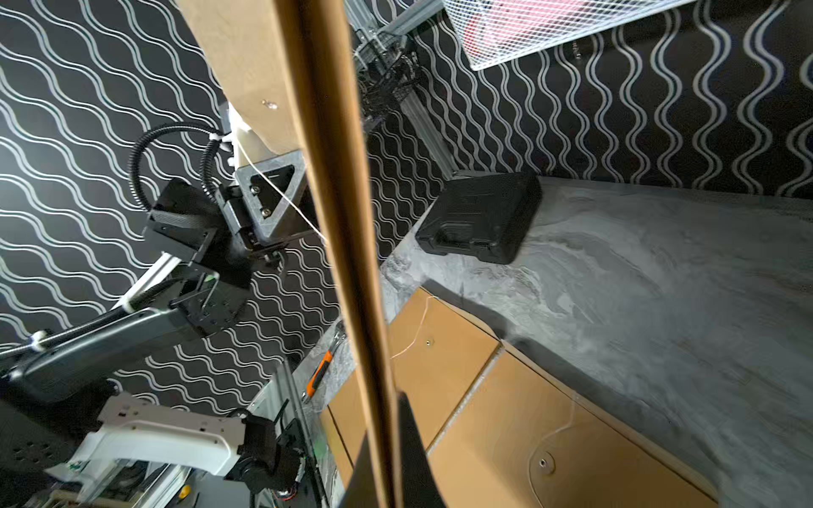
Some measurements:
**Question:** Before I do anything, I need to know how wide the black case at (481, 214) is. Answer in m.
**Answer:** Approximately 0.228 m.

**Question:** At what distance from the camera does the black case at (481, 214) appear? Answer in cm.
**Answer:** Somewhere near 58.9 cm.

